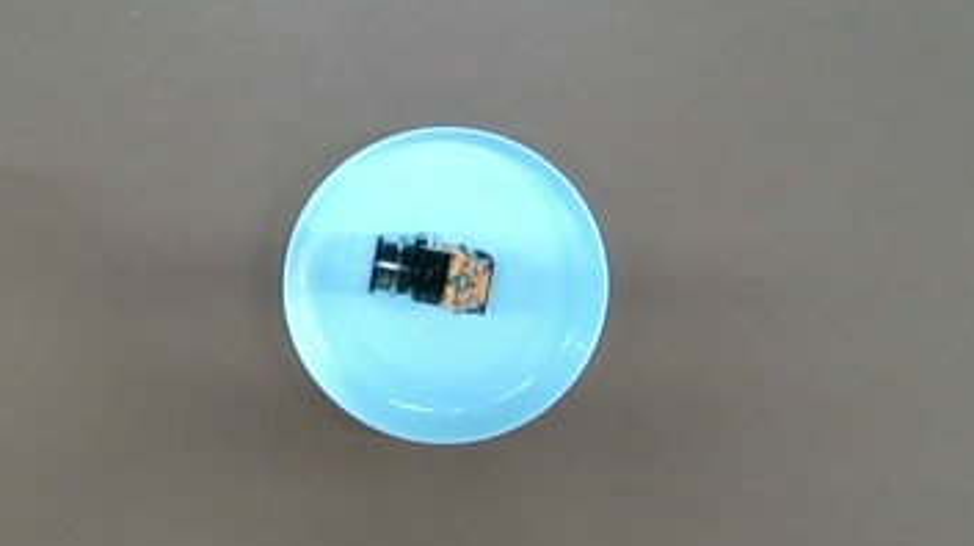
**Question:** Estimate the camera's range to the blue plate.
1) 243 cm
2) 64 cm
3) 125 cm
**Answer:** 2

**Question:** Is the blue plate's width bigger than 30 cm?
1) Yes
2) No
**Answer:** 2

